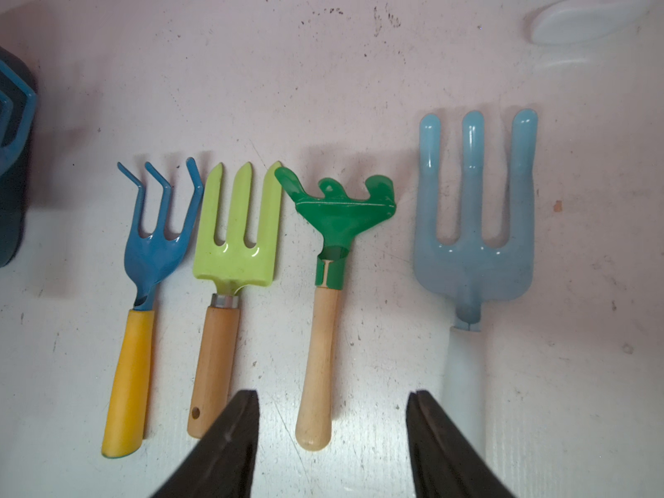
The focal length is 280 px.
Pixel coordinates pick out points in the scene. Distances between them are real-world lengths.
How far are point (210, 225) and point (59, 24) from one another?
313mm

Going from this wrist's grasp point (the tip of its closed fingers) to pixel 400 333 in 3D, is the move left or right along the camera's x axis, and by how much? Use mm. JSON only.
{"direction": "right", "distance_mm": 40}

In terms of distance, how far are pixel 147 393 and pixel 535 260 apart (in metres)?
0.294

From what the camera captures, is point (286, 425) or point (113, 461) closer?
point (286, 425)

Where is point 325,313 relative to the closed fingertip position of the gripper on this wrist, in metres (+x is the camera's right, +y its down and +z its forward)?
(-0.007, -0.013, 0.080)

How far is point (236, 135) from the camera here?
233mm

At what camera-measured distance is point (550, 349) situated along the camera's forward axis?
6.03 inches

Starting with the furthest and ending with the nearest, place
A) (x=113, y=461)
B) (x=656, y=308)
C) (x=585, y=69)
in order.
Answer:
(x=113, y=461) → (x=585, y=69) → (x=656, y=308)

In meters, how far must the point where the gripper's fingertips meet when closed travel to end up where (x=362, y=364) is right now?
0.092

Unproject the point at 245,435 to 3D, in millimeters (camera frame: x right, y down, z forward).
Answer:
(-26, 52, 84)

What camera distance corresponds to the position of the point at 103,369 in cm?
24.9

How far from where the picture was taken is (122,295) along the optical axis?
0.251m

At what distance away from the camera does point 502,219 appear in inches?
6.57

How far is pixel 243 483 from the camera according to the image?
83 millimetres

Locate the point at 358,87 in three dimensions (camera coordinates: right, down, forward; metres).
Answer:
(0.019, -0.110, 0.204)

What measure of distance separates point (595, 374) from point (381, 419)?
121mm

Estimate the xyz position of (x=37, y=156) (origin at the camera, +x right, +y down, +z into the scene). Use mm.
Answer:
(-313, -92, 305)

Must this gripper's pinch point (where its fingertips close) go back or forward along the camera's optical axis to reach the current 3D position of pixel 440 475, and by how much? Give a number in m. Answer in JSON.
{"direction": "back", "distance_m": 0.028}

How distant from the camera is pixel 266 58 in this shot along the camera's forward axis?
0.232m

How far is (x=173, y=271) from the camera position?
0.728 ft

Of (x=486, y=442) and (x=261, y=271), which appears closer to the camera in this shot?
(x=486, y=442)

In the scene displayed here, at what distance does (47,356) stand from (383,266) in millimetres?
325

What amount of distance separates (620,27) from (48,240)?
477 millimetres

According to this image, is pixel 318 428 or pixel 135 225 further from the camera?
pixel 135 225

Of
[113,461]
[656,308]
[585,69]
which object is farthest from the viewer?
[113,461]

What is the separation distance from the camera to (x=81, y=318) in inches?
10.32

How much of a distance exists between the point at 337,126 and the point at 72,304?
0.939 ft
